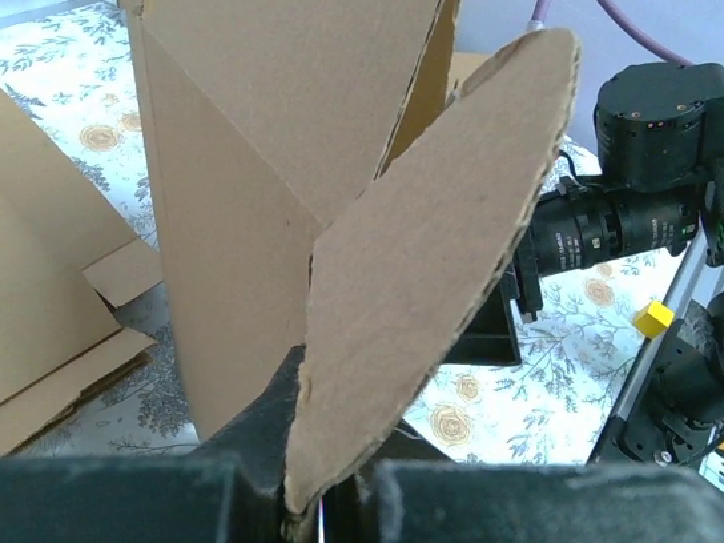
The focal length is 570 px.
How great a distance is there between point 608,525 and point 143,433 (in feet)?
1.317

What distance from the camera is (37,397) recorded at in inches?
13.29

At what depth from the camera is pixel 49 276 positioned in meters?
0.401

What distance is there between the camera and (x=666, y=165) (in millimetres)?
335

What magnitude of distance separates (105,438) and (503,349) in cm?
27.2

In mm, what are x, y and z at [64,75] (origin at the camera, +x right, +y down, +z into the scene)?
(-299, -197, 563)

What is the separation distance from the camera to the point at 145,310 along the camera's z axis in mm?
438

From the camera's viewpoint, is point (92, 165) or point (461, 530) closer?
point (461, 530)

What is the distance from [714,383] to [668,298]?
169 millimetres

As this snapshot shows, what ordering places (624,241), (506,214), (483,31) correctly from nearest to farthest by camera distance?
(506,214), (624,241), (483,31)

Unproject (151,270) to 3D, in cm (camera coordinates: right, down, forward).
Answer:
(-15.8, 0.0, 42.2)

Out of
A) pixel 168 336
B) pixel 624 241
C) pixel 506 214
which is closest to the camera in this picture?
pixel 506 214

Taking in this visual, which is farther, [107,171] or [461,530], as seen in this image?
[107,171]

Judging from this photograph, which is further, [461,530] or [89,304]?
[89,304]

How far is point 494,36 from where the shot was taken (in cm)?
80.7

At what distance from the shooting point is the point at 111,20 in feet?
2.087

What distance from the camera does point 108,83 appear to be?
57.5 cm

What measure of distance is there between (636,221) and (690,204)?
33 mm

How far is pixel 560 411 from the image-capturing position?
0.513 meters

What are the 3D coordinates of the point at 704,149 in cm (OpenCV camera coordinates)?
(19.3, -6.8, 33.2)

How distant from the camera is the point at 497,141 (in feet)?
0.230

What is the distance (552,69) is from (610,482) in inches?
2.02

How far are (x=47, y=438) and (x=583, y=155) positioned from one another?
70.4cm
